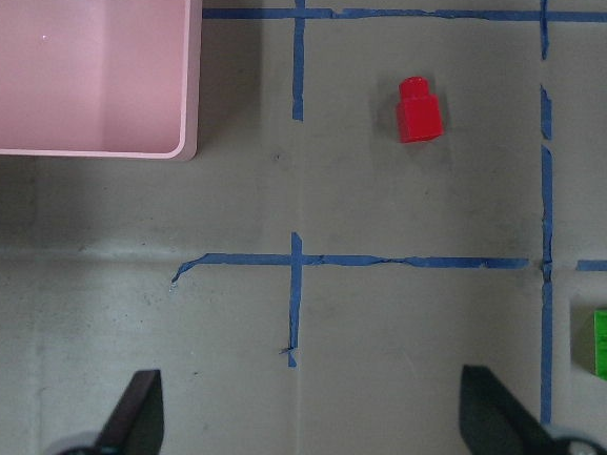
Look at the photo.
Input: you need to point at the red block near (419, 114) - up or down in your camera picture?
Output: Up
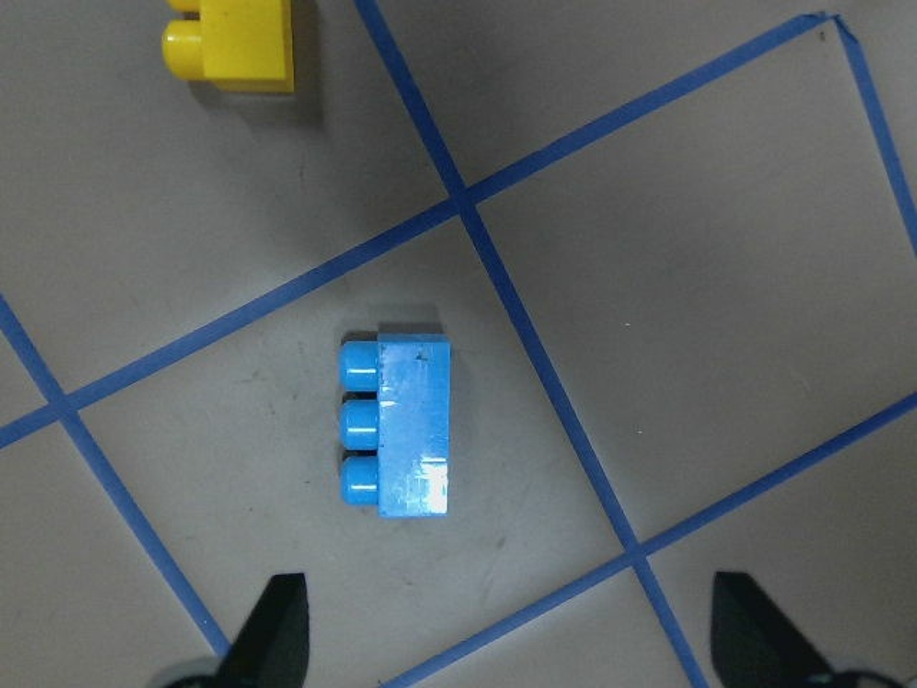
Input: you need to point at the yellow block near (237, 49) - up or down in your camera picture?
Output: Up
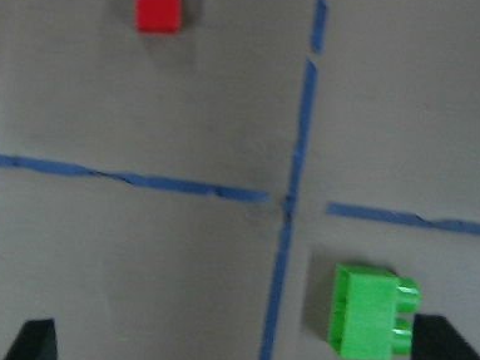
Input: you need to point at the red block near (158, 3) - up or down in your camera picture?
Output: Up
